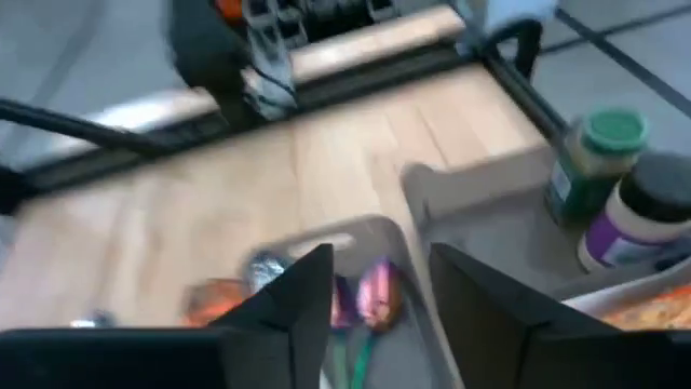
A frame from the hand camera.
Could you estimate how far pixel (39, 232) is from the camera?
Pixel (39, 232) sits about 19.4 inches away.
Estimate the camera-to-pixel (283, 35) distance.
Close to 79.7 inches.
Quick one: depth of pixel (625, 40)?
Maybe 68.5 inches.
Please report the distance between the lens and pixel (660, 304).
8.5 inches or so.
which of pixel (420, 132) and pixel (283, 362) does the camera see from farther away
Pixel (420, 132) is more distant.
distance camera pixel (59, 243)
That's 18.5 inches.
